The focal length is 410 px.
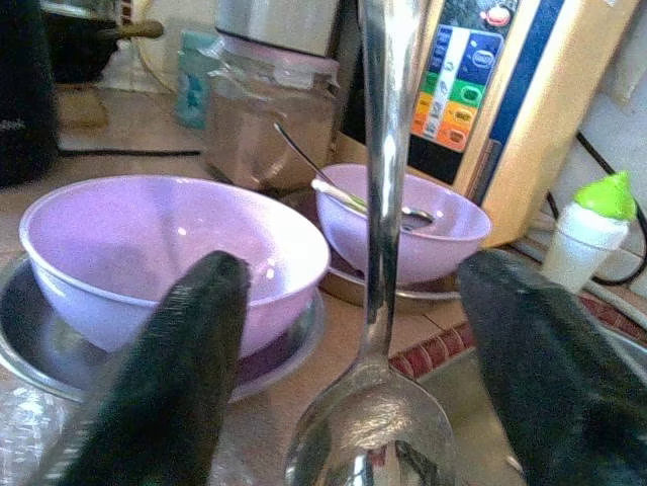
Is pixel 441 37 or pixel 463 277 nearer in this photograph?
pixel 463 277

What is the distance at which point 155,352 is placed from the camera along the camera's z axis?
0.201 ft

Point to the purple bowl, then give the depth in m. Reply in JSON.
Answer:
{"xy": [172, 249], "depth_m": 0.245}

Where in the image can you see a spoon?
[376, 305]

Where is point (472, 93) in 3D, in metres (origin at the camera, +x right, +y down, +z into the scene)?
(0.133, -0.127, 0.356)

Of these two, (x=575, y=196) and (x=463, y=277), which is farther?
(x=575, y=196)

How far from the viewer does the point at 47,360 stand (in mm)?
173

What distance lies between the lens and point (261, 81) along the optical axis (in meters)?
0.381

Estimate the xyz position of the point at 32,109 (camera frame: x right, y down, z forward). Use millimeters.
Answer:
(-237, -105, 331)

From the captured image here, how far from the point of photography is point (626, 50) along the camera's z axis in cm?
40.4

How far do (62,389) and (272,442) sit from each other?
0.292 feet

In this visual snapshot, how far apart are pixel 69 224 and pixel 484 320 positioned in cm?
20.1

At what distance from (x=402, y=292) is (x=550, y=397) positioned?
20.8 centimetres

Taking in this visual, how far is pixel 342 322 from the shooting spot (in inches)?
10.75

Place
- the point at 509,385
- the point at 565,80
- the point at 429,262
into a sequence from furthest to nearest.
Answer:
the point at 565,80
the point at 429,262
the point at 509,385

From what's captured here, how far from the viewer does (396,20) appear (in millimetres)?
73

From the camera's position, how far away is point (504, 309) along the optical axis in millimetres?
78

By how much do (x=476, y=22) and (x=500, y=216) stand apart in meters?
0.170

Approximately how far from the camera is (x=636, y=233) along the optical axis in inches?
16.05
